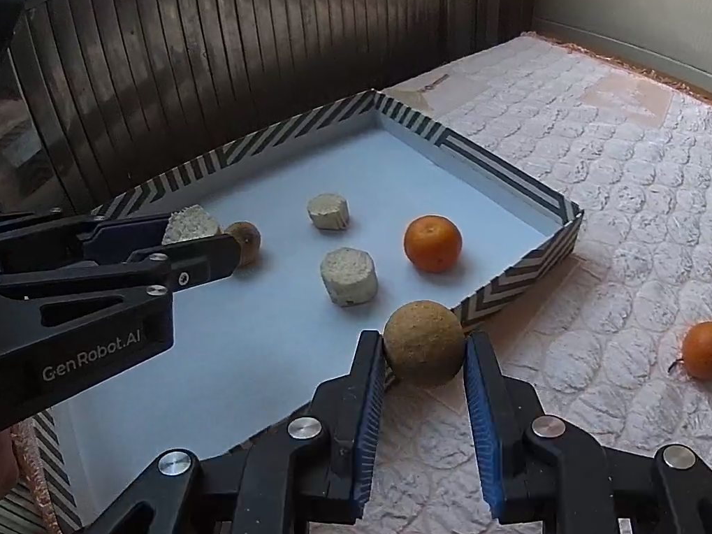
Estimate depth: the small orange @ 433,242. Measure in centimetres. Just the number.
24.3
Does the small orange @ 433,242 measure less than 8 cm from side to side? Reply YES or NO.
YES
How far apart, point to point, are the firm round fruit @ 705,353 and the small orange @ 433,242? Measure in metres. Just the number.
0.166
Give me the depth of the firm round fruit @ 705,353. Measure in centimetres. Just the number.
18.6
